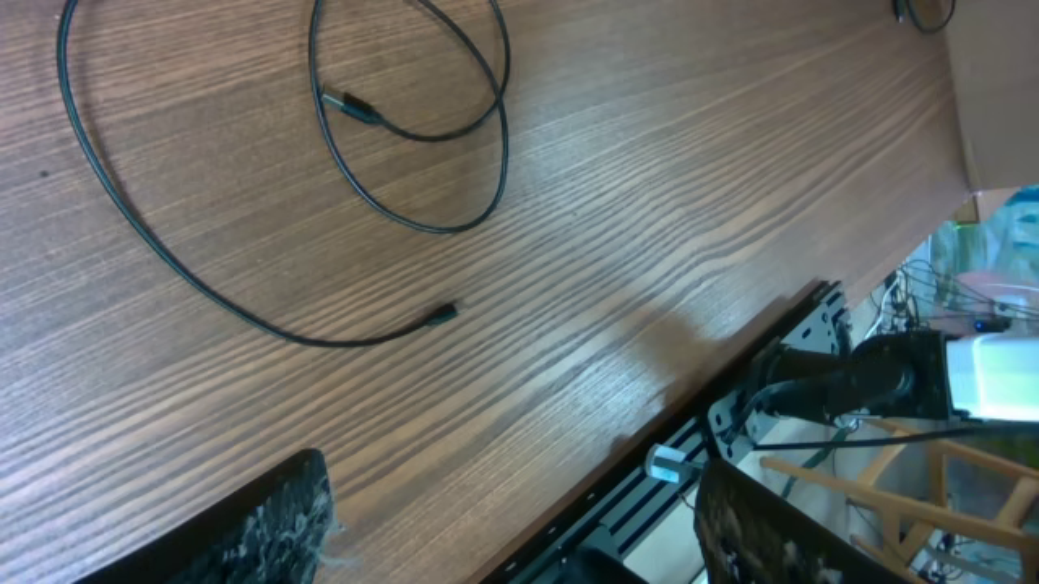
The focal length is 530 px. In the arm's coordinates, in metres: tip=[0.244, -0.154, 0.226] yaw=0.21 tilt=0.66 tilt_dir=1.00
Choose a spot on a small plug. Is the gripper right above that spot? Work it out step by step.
Small plug: at (344, 103)
Going straight down, the gripper lands at: (318, 347)
Gap right in the picture ≈ 0.012 m
Gap up in the picture ≈ 0.145 m
Picture right, in the arm's axes = (cos(yaw), sin(yaw)) = (cos(0.21), sin(0.21)) = (0.978, 0.208)
Picture up, in the arm's axes = (-sin(yaw), cos(yaw)) = (-0.208, 0.978)
Move = gap right × picture right + gap up × picture up = 0.012 × (0.978, 0.208) + 0.145 × (-0.208, 0.978) = (-0.018, 0.144) m
Target = tip + move = (0.244, -0.154) + (-0.018, 0.144) = (0.226, -0.010) m
Distance to move = √((-0.018)² + 0.144²) = 0.145 m
Lined up (within 0.02 m)? 0.145 ≥ 0.02, so no
